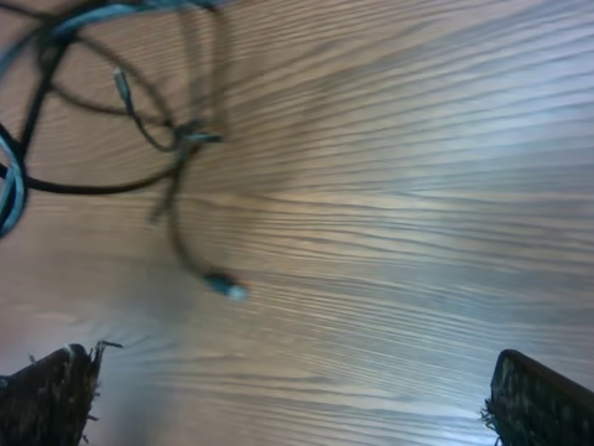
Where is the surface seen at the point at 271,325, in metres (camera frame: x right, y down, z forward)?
(-0.024, 0.096, 0.380)

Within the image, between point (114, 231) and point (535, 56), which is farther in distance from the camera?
point (114, 231)

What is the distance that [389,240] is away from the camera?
313 millimetres

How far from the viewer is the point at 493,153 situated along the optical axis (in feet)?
0.89

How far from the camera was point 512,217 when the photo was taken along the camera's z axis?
0.27 m

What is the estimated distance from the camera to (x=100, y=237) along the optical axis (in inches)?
19.32

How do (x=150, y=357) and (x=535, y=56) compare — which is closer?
(x=535, y=56)

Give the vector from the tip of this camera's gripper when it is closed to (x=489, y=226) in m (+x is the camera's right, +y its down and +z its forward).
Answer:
(0.133, -0.032, 0.182)

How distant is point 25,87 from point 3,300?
13.21 inches

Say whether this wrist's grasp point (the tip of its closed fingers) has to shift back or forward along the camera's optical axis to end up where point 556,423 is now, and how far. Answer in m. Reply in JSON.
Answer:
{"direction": "back", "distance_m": 0.021}

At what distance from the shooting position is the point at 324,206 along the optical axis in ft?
1.10

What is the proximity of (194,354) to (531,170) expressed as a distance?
0.36m

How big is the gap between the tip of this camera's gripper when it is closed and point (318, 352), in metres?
0.28

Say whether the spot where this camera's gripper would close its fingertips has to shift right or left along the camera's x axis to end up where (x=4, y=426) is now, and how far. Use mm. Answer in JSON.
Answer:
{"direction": "left", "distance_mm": 49}

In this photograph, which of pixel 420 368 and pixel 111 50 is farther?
pixel 111 50

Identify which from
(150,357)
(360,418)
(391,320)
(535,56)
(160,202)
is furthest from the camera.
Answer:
(150,357)

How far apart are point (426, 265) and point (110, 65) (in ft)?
1.30

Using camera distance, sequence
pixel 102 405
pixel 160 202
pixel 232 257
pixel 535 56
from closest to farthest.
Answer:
pixel 535 56 < pixel 232 257 < pixel 160 202 < pixel 102 405

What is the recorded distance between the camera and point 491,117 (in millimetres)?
268

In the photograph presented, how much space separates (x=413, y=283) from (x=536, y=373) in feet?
0.76

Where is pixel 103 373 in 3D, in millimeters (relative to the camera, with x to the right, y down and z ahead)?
(-252, 196, 523)

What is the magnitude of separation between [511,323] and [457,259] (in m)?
0.06

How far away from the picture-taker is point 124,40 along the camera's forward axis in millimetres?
429

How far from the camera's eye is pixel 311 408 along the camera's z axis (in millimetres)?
369

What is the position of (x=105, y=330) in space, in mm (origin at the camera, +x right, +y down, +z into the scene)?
(-242, 136, 509)

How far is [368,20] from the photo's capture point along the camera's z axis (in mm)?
300

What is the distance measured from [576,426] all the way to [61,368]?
97 mm
